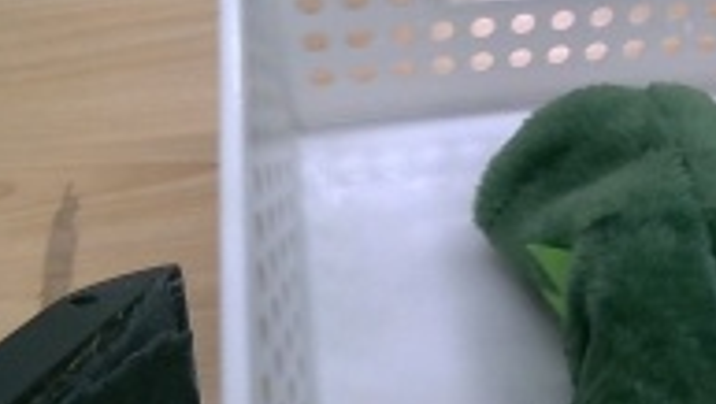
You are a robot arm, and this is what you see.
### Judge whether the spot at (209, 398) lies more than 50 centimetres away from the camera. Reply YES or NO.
NO

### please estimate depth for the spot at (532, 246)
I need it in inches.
9.0 inches

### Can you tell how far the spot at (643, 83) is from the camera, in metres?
0.313 metres

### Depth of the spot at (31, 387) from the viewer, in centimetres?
6.8 centimetres

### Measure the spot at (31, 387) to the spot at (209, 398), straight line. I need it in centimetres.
19.1 centimetres

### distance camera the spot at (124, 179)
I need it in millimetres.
314 millimetres

